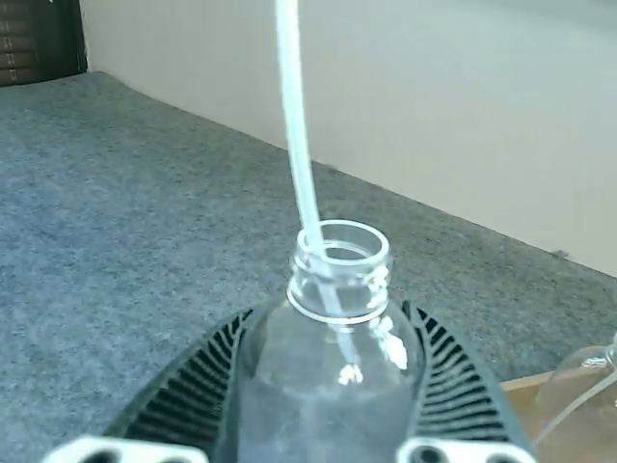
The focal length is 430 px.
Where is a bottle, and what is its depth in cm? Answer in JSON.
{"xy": [326, 380], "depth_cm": 9.7}
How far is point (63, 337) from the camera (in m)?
0.281
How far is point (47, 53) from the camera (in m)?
0.668
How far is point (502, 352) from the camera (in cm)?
32.2
